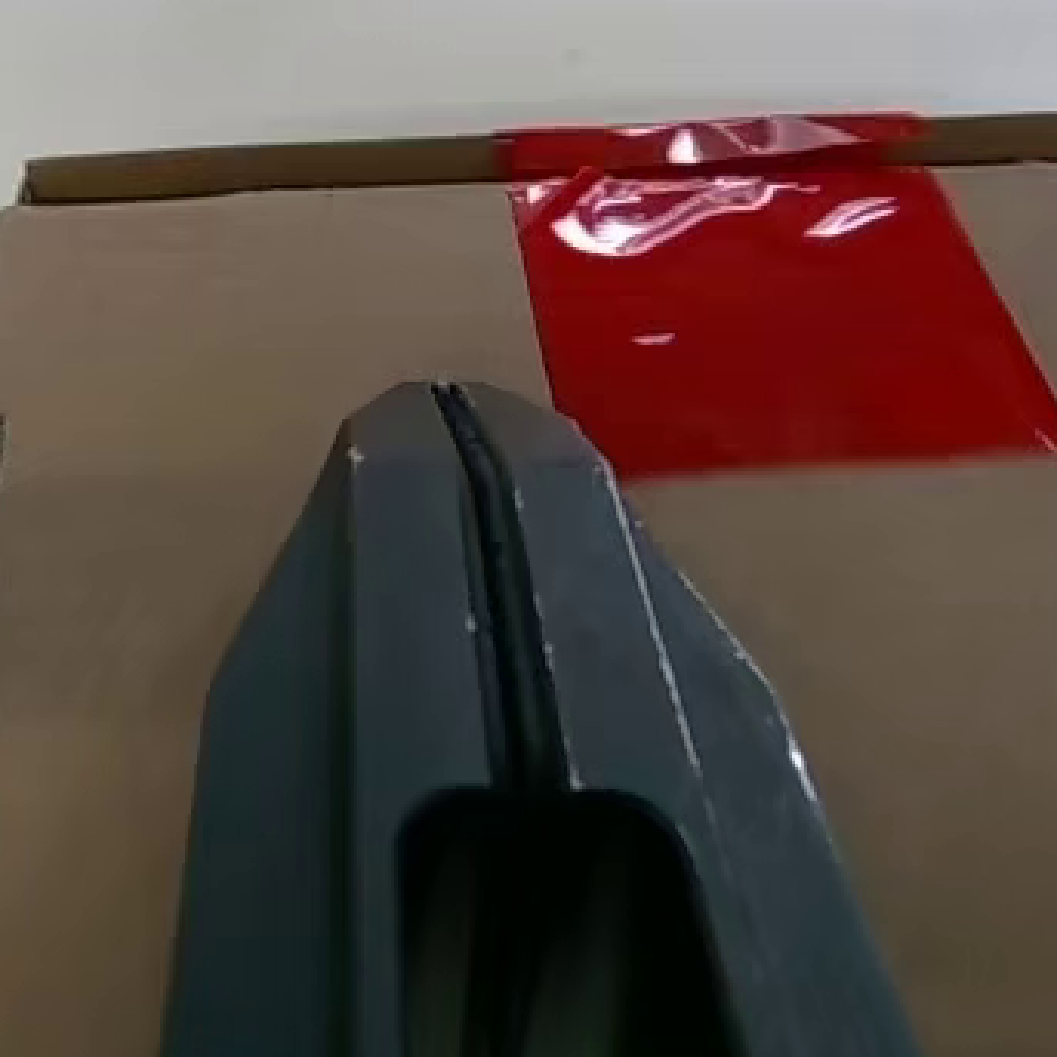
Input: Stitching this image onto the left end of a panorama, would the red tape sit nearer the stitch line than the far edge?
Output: yes
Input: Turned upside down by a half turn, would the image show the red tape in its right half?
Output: no
